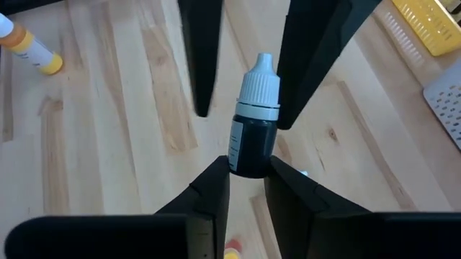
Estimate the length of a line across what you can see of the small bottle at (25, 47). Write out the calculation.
True size ≈ 3.5 cm
Opposite edges: (19, 57), (34, 36)
Size in pixels = √((34 − 19)² + (57 − 36)²) = 26 px
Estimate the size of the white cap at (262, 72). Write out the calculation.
True size ≈ 2.1 cm
Opposite edges: (257, 105), (265, 53)
Size in pixels = √((265 − 257)² + (105 − 53)²) = 53 px
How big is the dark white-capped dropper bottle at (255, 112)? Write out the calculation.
True size ≈ 4.8 cm
Opposite edges: (246, 177), (265, 53)
Size in pixels = √((265 − 246)² + (177 − 53)²) = 125 px
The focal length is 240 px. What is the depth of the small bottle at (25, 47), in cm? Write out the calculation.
Distance = focal length × true size / size in pixels = 240 × 3.5 / 26 = 32.3 cm
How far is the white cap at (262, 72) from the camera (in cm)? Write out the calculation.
Distance = focal length × true size / size in pixels = 240 × 2.1 / 53 = 9.5 cm
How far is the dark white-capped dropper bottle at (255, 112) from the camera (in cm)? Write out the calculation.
Distance = focal length × true size / size in pixels = 240 × 4.8 / 125 = 9.2 cm
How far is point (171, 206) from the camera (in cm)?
6.2
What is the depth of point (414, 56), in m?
0.327
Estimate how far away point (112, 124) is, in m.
0.325
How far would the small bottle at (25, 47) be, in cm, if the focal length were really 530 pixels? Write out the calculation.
Distance = focal length × true size / size in pixels = 530 × 3.5 / 26 = 71.3 cm
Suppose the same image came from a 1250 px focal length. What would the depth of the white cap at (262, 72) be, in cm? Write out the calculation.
Distance = focal length × true size / size in pixels = 1250 × 2.1 / 53 = 49.5 cm
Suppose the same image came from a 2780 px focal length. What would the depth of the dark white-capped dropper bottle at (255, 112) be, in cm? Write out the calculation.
Distance = focal length × true size / size in pixels = 2780 × 4.8 / 125 = 106.8 cm
